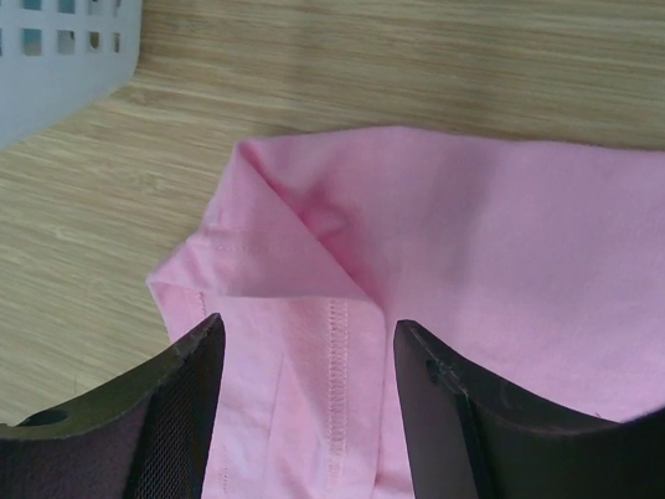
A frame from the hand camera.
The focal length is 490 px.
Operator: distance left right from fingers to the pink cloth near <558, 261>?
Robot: 7.7 cm to the right
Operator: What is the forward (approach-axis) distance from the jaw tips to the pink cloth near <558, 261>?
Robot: 1.7 cm
